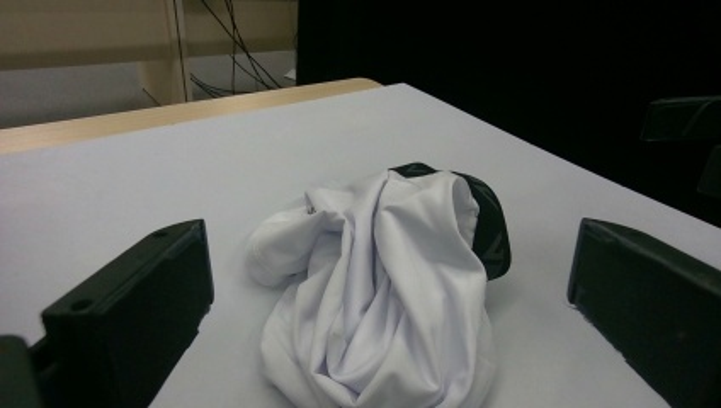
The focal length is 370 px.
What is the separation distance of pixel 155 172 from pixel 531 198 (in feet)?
1.283

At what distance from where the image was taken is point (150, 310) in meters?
0.070

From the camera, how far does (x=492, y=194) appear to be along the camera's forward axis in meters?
0.253

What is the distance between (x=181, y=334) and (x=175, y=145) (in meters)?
0.357

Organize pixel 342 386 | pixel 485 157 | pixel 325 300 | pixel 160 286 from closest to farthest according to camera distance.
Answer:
pixel 160 286 < pixel 342 386 < pixel 325 300 < pixel 485 157

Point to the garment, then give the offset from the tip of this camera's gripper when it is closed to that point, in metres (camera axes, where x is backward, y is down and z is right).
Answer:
(383, 289), offset (-0.096, 0.041, 0.003)

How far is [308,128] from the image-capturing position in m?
0.468

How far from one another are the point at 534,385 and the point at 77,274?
30.4 centimetres

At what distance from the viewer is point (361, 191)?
10.33 inches

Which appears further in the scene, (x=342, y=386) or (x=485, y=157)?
(x=485, y=157)

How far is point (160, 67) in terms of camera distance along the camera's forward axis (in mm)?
1687

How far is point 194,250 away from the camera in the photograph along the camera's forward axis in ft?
0.275

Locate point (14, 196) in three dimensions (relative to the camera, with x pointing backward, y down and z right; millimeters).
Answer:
(-289, -6, -273)

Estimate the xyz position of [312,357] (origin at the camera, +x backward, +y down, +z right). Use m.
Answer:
(-0.174, 0.073, -0.023)

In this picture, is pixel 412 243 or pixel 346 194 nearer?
pixel 412 243

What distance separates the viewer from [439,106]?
0.610 m

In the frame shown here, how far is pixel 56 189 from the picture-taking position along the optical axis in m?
0.303

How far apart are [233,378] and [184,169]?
0.223 metres
